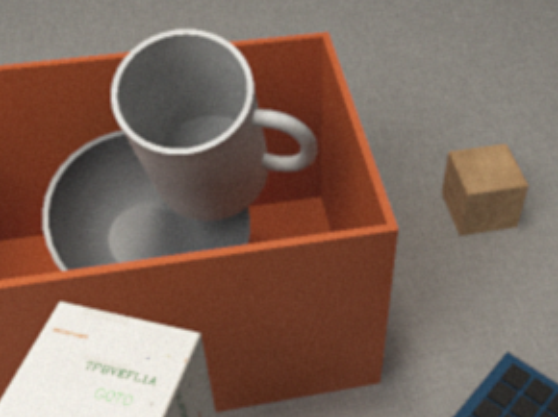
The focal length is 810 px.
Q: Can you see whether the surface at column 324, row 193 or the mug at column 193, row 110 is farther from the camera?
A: It would be the surface at column 324, row 193.
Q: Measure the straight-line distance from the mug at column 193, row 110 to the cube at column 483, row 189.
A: Just about 245 mm.
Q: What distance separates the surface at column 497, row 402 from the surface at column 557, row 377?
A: They're about 62 mm apart.
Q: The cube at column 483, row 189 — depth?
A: Estimated at 652 mm.
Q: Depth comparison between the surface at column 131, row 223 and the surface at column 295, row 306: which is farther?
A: The surface at column 131, row 223 is deeper.
